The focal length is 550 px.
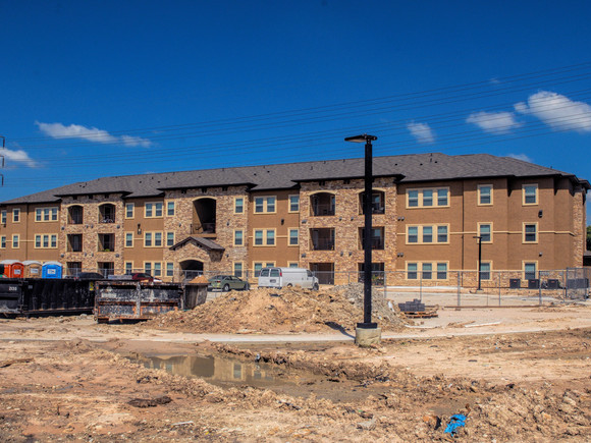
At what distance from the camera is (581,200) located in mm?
52629

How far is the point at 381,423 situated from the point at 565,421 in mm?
2831

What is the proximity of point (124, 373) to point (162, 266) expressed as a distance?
4598 centimetres

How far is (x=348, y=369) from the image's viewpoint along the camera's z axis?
42.5ft

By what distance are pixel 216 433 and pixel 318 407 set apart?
7.11ft

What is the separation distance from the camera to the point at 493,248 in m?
46.3

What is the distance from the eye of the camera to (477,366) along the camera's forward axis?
519 inches

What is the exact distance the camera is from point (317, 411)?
9066 millimetres

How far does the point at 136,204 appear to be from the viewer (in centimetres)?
6015

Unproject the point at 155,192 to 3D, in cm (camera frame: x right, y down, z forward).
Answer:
(-1503, -306, 5905)

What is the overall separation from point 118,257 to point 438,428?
5634 centimetres

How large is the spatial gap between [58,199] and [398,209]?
40.0 m

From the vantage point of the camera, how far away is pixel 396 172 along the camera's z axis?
50463 mm

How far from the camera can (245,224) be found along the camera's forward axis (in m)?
54.8

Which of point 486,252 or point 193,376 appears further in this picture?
point 486,252

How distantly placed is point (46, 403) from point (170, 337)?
998 cm

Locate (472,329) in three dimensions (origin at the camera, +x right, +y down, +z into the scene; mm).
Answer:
(6687, 4087, 20938)

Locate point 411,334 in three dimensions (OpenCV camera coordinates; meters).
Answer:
(4.12, 4.03, 19.71)

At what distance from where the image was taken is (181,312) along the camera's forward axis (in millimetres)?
22863

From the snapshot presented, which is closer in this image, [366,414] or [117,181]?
[366,414]

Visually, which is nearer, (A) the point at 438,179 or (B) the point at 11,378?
(B) the point at 11,378

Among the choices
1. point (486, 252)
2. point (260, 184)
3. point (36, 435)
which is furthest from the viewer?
point (260, 184)

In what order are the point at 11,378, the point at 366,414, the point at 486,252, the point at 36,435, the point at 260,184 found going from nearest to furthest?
1. the point at 36,435
2. the point at 366,414
3. the point at 11,378
4. the point at 486,252
5. the point at 260,184
